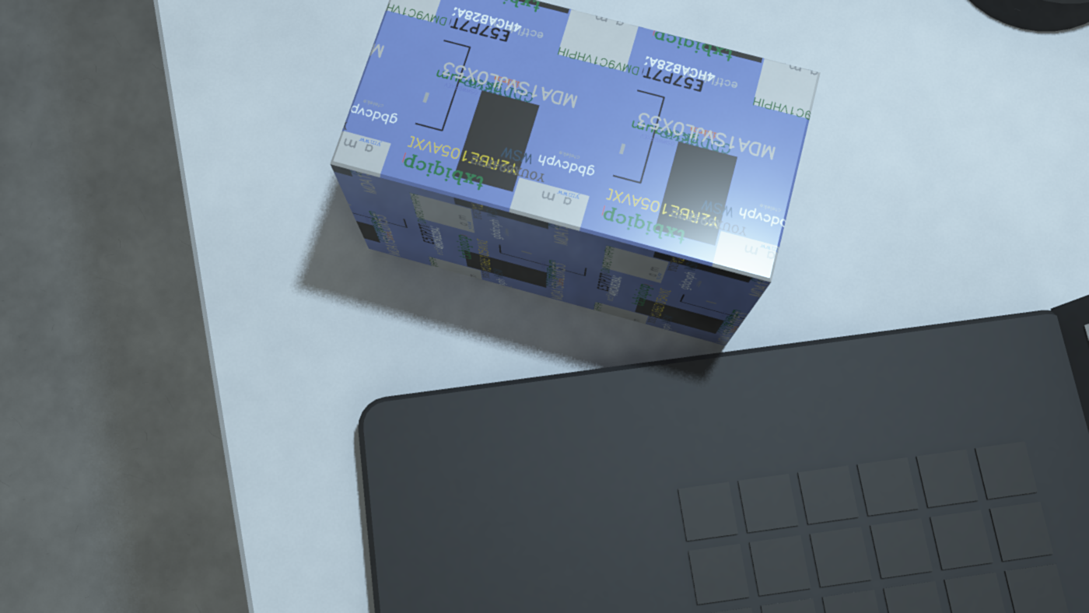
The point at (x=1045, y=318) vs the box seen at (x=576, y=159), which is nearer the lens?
box seen at (x=576, y=159)

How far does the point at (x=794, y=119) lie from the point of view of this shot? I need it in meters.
0.307

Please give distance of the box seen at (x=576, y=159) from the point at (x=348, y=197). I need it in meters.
0.072

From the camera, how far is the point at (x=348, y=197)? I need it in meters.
0.327

